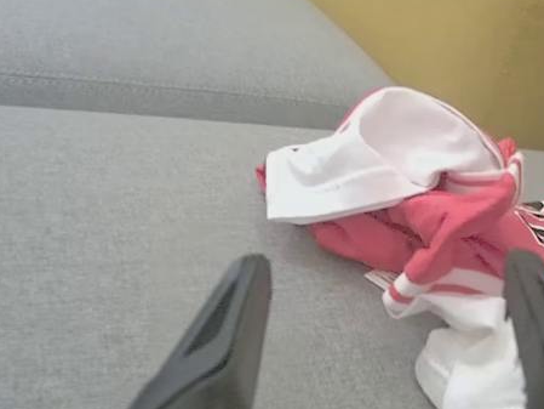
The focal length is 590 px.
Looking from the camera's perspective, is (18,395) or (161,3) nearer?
(18,395)

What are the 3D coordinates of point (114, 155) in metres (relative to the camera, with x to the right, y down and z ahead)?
(-0.090, -0.028, 0.372)

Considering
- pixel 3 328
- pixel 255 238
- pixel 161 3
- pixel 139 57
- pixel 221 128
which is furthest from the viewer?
pixel 161 3

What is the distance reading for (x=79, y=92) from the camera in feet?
1.88

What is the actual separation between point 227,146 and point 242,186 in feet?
0.19

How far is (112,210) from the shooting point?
1.036 ft

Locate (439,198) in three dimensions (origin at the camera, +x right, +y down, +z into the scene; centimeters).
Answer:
(7.8, -0.3, 27.1)

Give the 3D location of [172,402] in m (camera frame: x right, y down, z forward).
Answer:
(-0.012, 0.025, 0.076)

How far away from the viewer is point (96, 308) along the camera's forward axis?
254mm

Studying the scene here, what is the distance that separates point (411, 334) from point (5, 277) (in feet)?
0.57

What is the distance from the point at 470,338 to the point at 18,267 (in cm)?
19.0

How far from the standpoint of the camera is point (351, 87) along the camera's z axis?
684 mm

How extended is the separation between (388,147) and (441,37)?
49.6 cm

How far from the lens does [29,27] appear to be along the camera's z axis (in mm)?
592

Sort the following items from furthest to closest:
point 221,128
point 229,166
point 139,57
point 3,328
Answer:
point 139,57 > point 221,128 > point 229,166 > point 3,328

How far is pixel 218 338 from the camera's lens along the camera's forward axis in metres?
0.09

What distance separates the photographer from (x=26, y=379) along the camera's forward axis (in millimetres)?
221

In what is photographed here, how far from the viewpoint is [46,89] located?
1.849ft

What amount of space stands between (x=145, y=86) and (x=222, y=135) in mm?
193

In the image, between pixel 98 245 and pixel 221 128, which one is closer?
pixel 98 245

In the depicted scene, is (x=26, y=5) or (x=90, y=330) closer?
(x=90, y=330)

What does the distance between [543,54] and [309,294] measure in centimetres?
50.5

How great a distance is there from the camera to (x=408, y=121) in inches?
11.95
